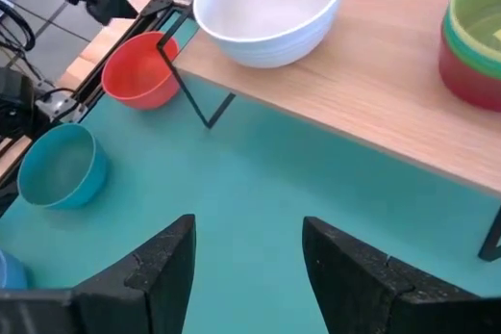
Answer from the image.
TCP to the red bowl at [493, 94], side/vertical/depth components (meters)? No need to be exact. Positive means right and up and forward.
(0.20, 0.03, 0.15)
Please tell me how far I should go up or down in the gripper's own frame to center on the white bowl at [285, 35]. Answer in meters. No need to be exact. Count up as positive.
0.08
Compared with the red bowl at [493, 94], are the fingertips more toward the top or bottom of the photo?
bottom
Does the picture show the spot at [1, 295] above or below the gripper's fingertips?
below
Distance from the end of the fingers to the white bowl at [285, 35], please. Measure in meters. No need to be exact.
0.22
